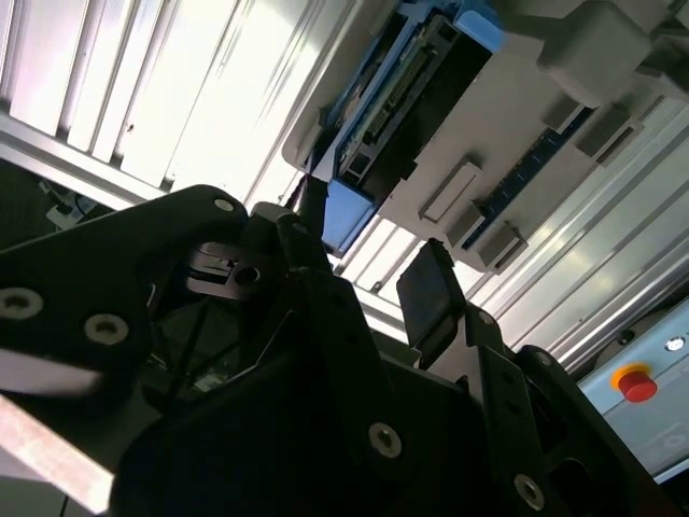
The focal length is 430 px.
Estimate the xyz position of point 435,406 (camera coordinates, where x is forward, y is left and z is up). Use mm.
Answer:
(87, -19, -31)

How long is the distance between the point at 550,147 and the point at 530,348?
0.22 m

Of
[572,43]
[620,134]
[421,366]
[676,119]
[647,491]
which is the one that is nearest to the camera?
[647,491]

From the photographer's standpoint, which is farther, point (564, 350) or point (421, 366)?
point (564, 350)

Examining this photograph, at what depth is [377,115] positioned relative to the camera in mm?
160

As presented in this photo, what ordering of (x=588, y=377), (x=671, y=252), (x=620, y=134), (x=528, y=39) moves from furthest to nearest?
1. (x=588, y=377)
2. (x=671, y=252)
3. (x=620, y=134)
4. (x=528, y=39)

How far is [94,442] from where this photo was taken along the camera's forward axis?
0.198ft

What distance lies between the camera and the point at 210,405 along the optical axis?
0.07 meters

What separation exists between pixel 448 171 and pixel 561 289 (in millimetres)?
173

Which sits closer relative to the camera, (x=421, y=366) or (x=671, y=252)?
(x=421, y=366)

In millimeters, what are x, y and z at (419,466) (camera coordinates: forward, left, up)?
(66, -12, -33)

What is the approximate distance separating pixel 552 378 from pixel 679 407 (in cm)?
45.7

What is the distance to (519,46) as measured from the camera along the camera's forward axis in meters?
0.20

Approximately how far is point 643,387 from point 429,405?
40.0 cm

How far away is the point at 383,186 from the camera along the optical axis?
0.564ft

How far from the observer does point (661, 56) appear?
0.27 meters

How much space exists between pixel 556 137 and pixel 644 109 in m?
0.07

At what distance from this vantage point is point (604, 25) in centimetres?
14.9

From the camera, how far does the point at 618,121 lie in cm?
28.7

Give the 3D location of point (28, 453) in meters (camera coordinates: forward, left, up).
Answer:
(0.062, 0.046, -0.029)

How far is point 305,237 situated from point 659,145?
337 millimetres

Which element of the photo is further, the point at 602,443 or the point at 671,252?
the point at 671,252

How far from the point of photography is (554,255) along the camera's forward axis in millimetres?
377
